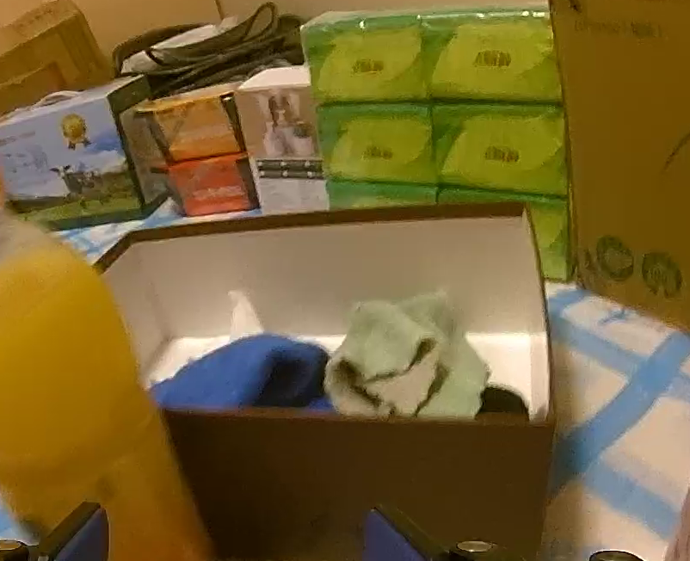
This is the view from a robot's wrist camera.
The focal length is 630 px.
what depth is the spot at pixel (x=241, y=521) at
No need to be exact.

332 mm

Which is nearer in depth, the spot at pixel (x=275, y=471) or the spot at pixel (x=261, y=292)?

the spot at pixel (x=275, y=471)

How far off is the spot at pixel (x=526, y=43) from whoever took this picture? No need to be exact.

515 mm

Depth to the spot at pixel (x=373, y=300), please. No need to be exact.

482 mm

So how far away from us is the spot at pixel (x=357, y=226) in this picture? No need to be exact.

501 mm

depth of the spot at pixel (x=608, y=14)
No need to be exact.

422 mm

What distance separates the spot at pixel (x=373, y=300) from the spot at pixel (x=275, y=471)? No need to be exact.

202 mm

